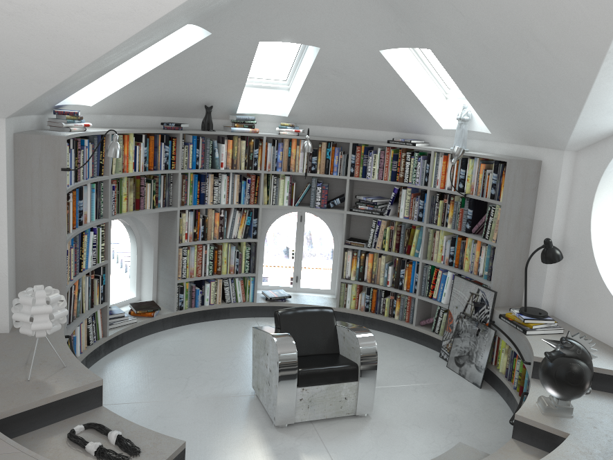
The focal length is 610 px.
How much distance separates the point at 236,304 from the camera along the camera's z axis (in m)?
6.83

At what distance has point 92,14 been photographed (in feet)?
9.23

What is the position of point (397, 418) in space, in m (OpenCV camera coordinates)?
(0.73, 1.50, 4.92)

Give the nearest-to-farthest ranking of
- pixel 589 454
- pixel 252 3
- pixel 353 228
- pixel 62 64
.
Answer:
1. pixel 62 64
2. pixel 589 454
3. pixel 252 3
4. pixel 353 228

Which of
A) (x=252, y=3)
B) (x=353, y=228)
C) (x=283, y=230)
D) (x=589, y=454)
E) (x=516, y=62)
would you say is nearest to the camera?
(x=589, y=454)

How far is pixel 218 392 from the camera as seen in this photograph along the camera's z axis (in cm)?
513

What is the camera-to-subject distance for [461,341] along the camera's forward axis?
5.83 metres

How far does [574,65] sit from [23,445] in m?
3.86

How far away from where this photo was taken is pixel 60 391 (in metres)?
3.52

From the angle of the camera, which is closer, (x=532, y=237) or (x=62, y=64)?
(x=62, y=64)

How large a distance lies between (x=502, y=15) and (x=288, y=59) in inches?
626

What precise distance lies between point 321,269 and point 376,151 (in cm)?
2691

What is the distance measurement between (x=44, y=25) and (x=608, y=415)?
13.5 ft

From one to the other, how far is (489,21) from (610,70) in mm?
810

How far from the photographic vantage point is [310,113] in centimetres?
667

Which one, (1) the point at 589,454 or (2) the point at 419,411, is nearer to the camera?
(1) the point at 589,454

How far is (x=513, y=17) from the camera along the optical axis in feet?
12.2

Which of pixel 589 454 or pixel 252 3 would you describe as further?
pixel 252 3

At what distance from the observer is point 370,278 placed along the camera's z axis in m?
6.77

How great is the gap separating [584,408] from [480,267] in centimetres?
189

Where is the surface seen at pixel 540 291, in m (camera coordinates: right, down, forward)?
(2.09, 0.55, 5.51)

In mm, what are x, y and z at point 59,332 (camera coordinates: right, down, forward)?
(-1746, 725, 4349)

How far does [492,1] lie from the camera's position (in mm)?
3713
